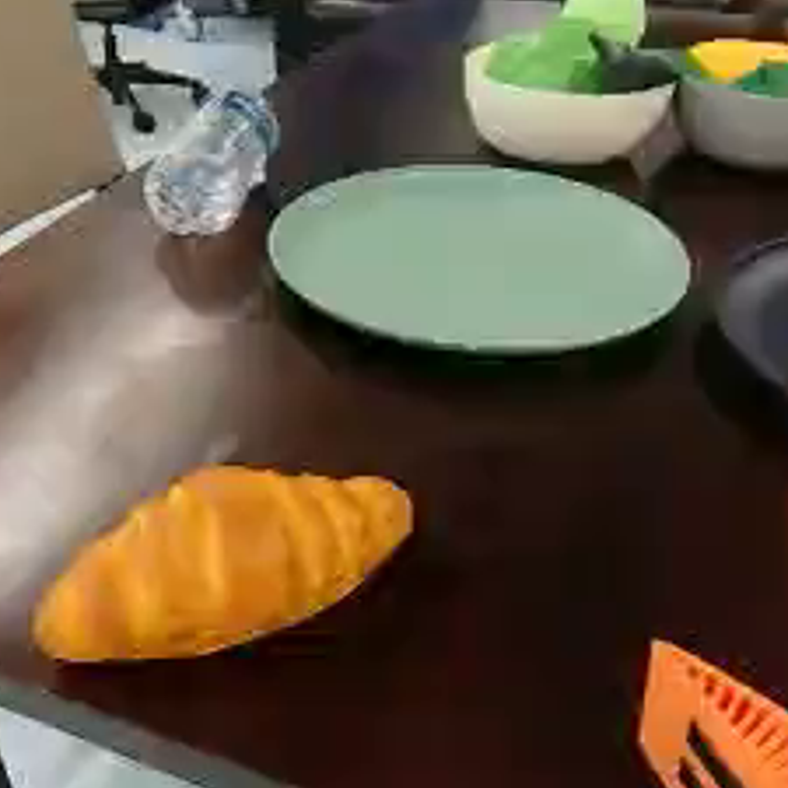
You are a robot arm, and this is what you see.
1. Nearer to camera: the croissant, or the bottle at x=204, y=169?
The croissant, by the look of it.
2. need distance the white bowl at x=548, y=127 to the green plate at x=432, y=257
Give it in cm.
Straight line: 18.9cm.
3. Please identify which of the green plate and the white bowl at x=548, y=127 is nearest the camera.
That would be the green plate.
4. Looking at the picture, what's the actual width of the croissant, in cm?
Looks like 6.1cm.
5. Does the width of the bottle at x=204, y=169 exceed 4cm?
Yes.
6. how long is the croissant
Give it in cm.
Around 13.9cm long.
